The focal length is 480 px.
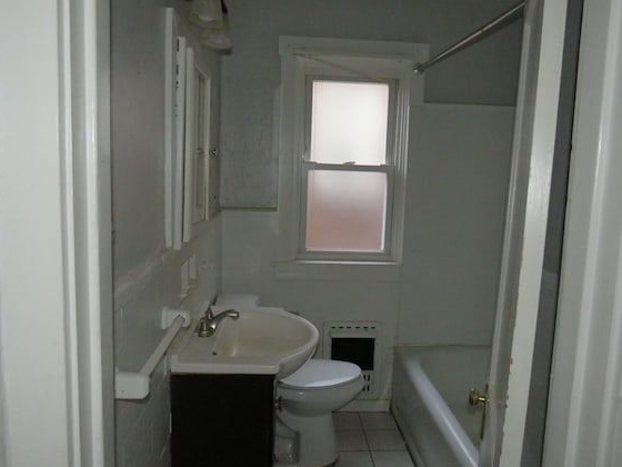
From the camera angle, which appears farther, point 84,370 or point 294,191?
point 294,191

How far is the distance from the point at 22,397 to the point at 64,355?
0.22 feet

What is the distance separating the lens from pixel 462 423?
8.71 feet

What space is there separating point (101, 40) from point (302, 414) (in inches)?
79.4

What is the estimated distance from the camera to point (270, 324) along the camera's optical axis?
84.1 inches

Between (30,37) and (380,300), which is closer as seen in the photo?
(30,37)

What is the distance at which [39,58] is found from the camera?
53 cm

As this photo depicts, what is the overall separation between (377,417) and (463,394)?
53cm

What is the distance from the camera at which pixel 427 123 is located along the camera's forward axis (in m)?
2.70

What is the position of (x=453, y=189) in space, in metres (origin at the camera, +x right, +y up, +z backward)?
(0.84, 0.26, -2.77)

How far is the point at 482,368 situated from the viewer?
2.82 m

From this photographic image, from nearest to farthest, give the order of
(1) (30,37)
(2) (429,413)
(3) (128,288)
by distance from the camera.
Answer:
1. (1) (30,37)
2. (3) (128,288)
3. (2) (429,413)

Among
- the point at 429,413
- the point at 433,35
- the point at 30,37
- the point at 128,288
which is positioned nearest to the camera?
the point at 30,37

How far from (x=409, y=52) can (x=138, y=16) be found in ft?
6.12

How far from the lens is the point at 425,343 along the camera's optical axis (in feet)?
9.49

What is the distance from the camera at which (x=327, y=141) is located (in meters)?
2.83

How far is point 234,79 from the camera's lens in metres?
2.66

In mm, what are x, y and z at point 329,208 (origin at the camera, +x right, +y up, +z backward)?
(114, 153, -2895)

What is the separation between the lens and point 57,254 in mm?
558

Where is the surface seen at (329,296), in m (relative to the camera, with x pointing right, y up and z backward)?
(0.11, -0.37, -2.84)

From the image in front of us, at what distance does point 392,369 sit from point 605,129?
251cm

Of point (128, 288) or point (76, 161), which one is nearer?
point (76, 161)

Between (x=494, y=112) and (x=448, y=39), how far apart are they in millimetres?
497
